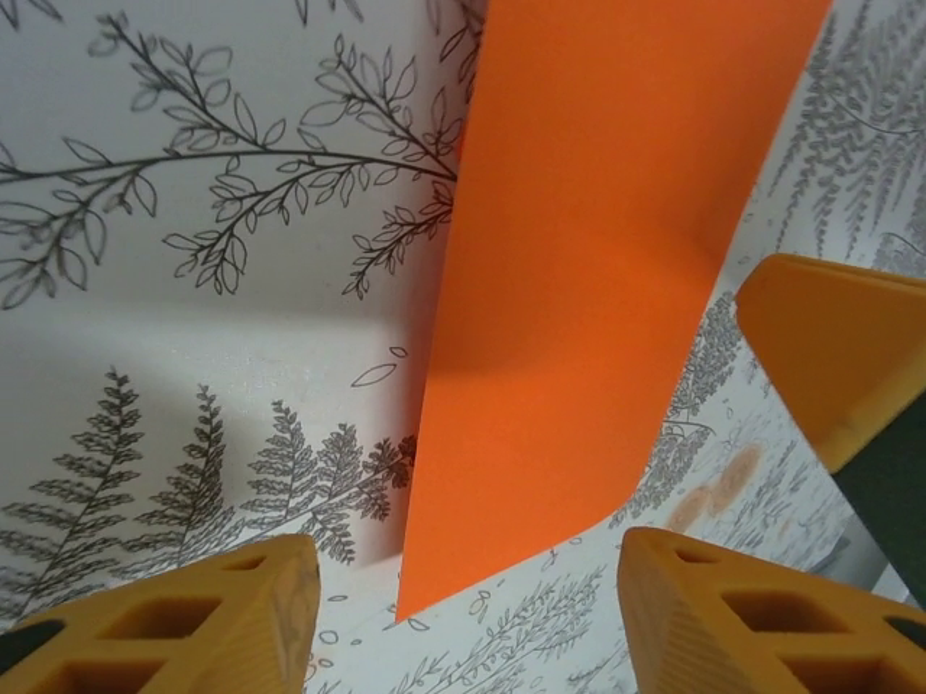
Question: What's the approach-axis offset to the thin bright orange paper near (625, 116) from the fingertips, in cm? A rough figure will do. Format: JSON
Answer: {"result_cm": 5}

